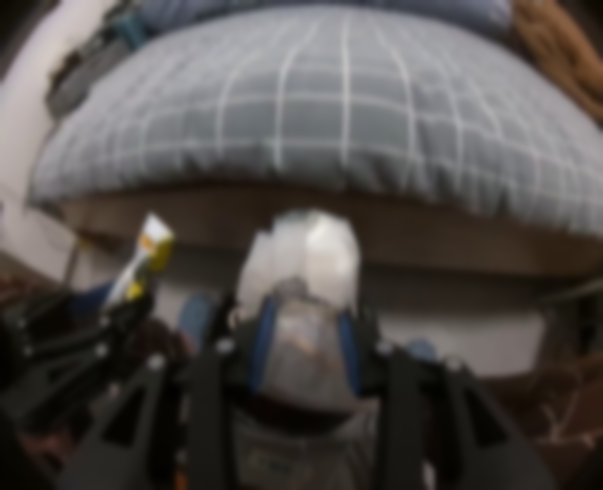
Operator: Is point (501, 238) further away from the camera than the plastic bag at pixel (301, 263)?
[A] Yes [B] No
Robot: [A] Yes
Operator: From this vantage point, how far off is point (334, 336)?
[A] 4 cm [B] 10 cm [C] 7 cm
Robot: [B] 10 cm
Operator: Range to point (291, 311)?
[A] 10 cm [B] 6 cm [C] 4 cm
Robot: [A] 10 cm
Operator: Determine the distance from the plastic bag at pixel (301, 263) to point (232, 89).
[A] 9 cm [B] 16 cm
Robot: [B] 16 cm
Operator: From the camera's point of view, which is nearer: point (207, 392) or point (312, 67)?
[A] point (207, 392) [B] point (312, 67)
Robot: [A] point (207, 392)
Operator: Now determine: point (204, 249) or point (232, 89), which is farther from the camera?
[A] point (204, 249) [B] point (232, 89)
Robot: [A] point (204, 249)
